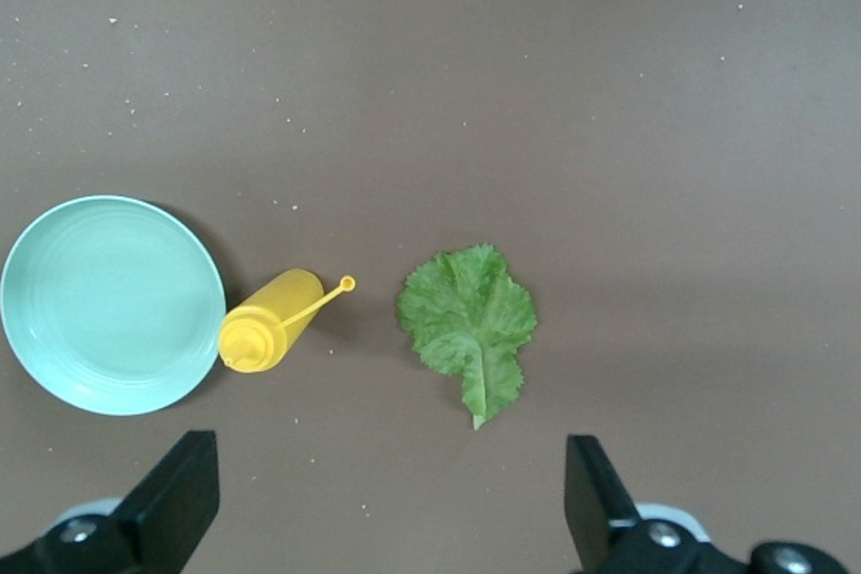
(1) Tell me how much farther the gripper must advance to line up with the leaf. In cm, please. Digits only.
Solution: 36.9
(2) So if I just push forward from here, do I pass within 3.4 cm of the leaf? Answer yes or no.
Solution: No.
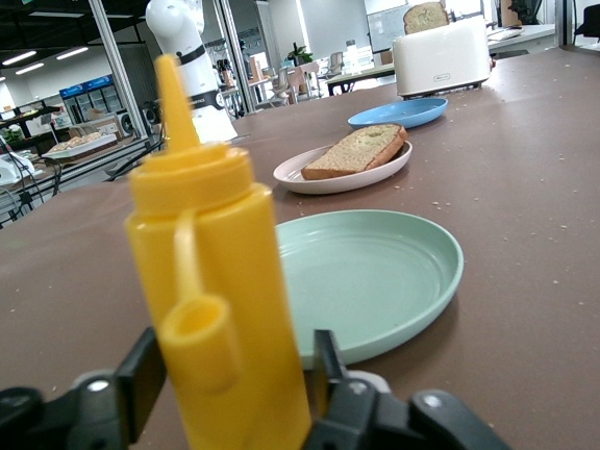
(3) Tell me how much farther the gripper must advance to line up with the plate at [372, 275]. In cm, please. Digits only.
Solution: 14.5
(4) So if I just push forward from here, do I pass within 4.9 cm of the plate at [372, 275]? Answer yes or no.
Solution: No.
